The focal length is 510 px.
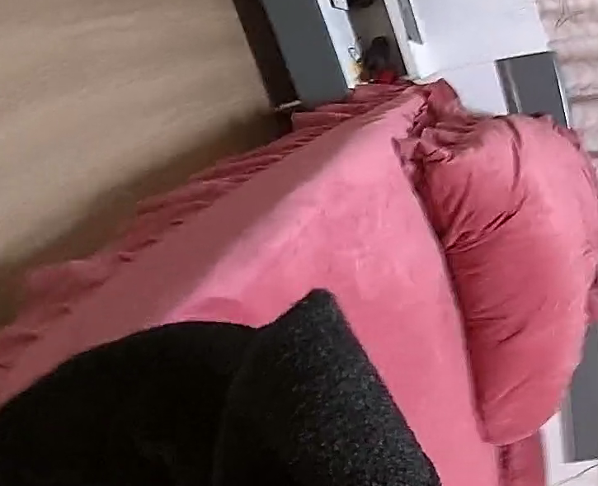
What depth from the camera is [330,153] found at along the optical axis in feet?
2.586

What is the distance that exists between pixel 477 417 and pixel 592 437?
50.92 inches

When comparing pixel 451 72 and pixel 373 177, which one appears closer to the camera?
pixel 373 177

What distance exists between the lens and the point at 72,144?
2.859ft

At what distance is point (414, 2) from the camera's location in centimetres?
154.0

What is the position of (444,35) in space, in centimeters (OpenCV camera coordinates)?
(45.2, -71.0, 154.5)

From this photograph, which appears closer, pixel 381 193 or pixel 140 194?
pixel 381 193

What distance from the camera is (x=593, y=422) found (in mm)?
1927

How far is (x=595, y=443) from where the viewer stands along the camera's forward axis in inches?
76.98

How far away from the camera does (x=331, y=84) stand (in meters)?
1.430

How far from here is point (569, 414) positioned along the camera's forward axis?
194.6 centimetres

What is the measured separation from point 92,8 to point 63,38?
12.7 centimetres

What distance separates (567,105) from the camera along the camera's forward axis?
149.7 cm

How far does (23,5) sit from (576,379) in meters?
2.282

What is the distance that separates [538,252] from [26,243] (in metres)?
1.002

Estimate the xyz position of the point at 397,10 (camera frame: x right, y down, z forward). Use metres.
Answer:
(0.265, -0.707, 1.382)

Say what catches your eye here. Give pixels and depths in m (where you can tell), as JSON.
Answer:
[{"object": "pink bed", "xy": [325, 228], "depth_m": 0.613}, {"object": "grey-and-white cabinet", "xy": [399, 13], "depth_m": 1.388}, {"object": "wooden floor", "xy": [28, 96], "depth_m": 0.795}, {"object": "plump pink pillow", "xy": [515, 269], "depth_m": 1.019}, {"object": "black garment", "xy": [317, 442]}]

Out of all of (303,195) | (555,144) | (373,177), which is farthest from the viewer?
(555,144)
